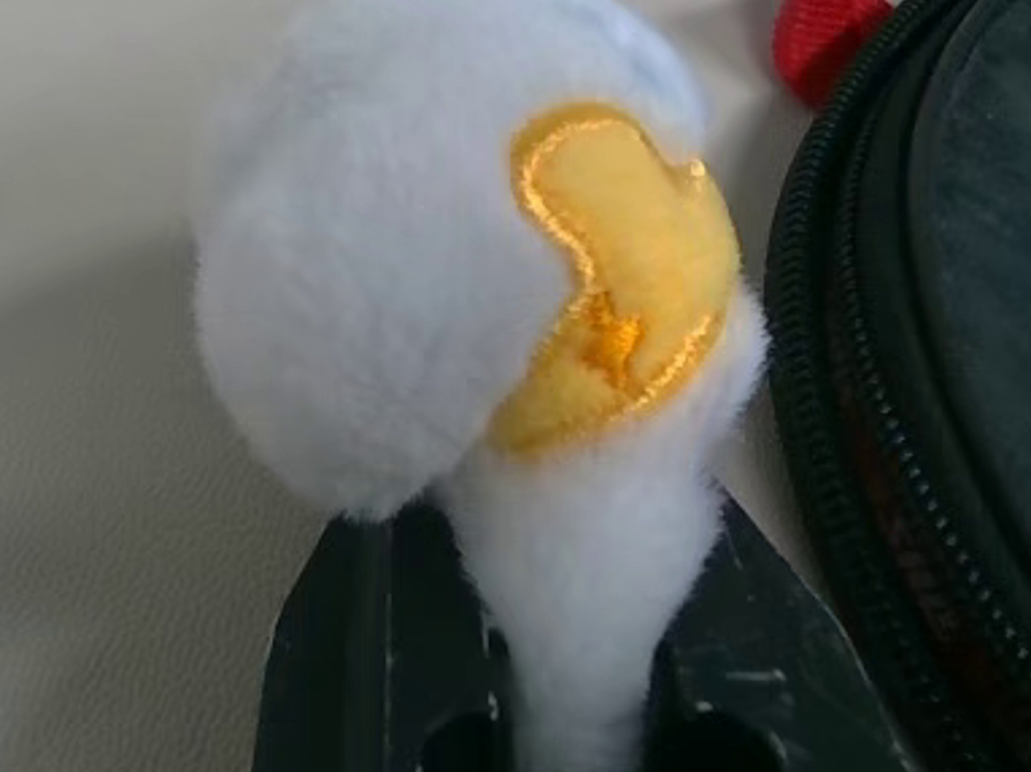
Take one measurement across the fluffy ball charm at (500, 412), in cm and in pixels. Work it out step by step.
Real size ≈ 3.2 cm
Endpoints: (318, 519), (740, 273)
Size in the image = √((740 - 318)² + (519 - 273)²) = 488 px
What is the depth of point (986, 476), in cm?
9.4
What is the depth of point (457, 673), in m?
0.063
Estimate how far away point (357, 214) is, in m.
0.062
